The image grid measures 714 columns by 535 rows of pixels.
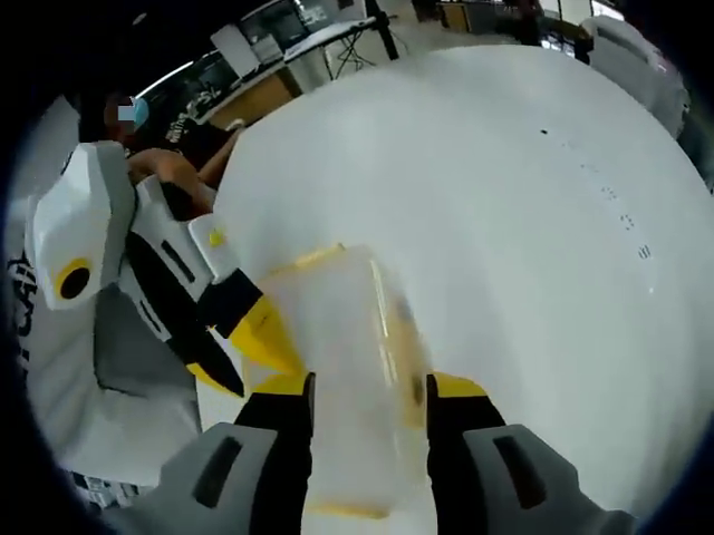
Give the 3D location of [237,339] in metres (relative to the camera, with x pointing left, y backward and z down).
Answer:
(0.062, -0.098, 0.033)

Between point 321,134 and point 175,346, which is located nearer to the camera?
point 175,346

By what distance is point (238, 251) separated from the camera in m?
0.310

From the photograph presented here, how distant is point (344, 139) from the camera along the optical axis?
33.1 cm

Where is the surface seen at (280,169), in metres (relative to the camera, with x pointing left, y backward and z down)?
(0.145, -0.357, -0.172)

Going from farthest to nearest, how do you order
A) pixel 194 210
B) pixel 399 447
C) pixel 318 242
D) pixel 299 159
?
pixel 299 159
pixel 318 242
pixel 399 447
pixel 194 210

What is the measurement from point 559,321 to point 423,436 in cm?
14.7

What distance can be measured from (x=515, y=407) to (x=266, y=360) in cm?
18.0

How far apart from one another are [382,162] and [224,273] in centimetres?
25.0

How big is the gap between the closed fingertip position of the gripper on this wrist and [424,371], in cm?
6.3

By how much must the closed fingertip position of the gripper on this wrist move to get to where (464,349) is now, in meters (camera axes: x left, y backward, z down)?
(-0.066, -0.041, 0.007)

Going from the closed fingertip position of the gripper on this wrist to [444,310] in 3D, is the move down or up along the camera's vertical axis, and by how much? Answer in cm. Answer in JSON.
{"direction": "up", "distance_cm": 2.3}

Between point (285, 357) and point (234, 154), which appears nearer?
point (285, 357)

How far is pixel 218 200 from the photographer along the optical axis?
41.0cm

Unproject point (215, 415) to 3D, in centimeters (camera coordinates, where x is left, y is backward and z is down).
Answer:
(19.4, -21.6, 18.6)

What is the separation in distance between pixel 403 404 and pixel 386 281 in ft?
0.356

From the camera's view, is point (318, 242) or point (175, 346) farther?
point (318, 242)

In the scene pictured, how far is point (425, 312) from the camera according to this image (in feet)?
0.630

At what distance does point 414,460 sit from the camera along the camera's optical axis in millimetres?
143

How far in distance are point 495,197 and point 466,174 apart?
45 millimetres

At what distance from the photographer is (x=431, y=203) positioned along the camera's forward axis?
232 millimetres

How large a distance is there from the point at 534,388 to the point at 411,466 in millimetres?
118

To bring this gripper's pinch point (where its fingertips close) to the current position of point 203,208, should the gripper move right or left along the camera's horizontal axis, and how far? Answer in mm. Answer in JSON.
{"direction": "left", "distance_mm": 105}

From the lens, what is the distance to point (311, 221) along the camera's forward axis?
0.911 feet

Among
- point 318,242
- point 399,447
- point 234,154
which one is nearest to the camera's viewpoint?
point 399,447

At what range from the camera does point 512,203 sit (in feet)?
0.659

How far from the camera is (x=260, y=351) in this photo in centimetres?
10.2
